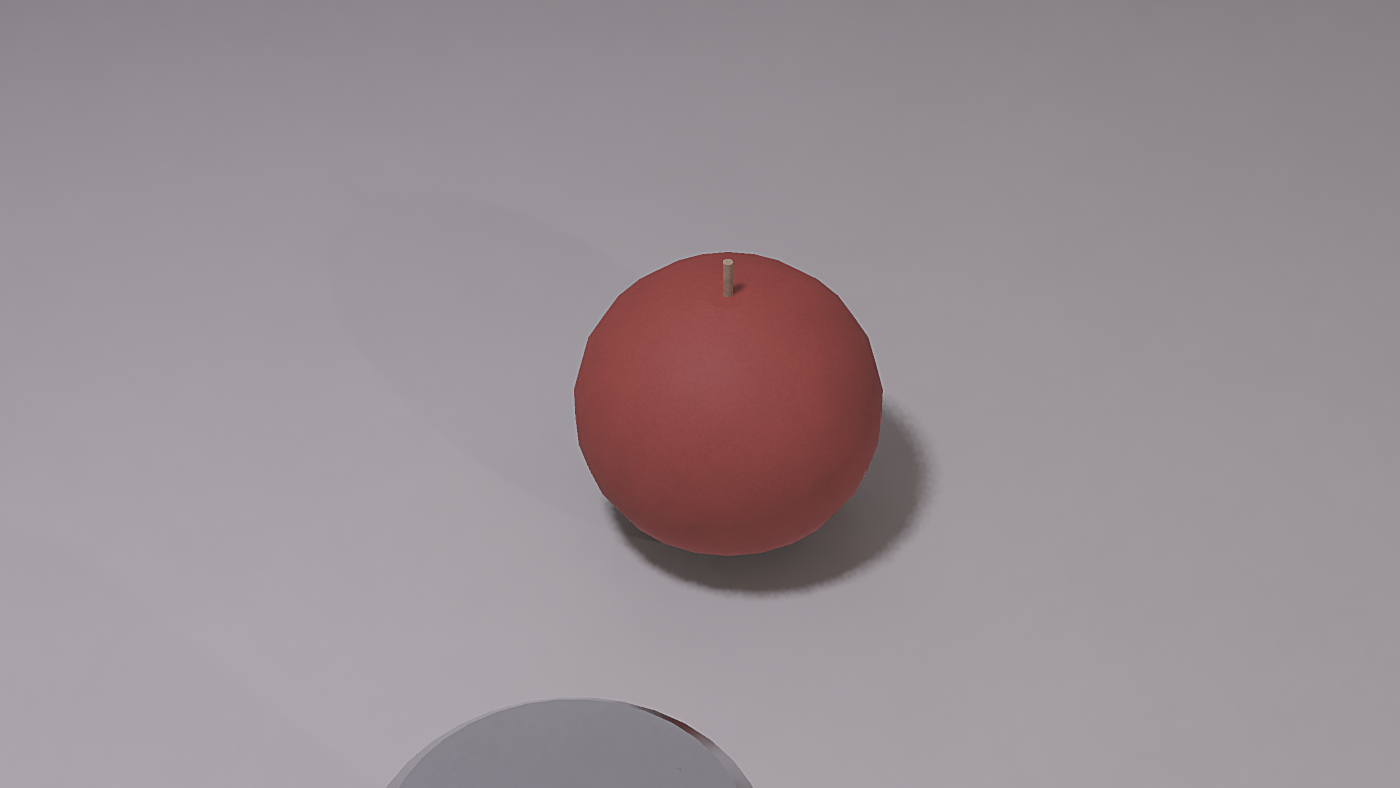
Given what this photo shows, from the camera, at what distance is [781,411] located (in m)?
0.602

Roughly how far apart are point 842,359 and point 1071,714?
0.104m

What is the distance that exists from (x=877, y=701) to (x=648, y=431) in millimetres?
87

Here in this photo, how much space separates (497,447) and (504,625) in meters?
0.067

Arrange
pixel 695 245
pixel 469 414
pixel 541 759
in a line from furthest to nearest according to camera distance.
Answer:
pixel 695 245
pixel 469 414
pixel 541 759

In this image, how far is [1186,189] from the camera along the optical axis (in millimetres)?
766

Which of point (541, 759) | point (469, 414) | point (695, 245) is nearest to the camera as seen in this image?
point (541, 759)

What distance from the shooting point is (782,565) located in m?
0.647

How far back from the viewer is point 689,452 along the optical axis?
603mm

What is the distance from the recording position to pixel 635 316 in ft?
2.027

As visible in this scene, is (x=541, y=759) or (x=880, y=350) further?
(x=880, y=350)

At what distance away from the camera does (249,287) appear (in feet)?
2.411

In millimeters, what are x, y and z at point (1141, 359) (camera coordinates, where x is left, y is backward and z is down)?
(-126, -707, -10)

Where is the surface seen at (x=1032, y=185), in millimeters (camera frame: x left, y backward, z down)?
(-103, -769, -65)

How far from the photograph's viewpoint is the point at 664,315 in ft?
2.010

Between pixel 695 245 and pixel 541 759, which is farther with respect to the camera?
pixel 695 245

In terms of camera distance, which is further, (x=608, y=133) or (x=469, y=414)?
(x=608, y=133)

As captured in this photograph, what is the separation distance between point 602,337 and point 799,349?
0.169 feet

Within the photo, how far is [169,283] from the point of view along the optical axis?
73.7 cm

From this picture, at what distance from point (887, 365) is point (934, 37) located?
0.554 feet

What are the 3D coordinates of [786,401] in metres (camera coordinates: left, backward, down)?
(-0.021, -0.603, 0.002)

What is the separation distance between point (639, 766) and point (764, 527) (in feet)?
0.547

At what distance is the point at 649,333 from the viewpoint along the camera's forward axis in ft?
2.007
